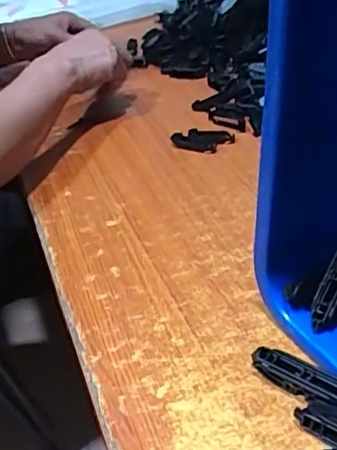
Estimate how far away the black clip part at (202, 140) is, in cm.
66.9
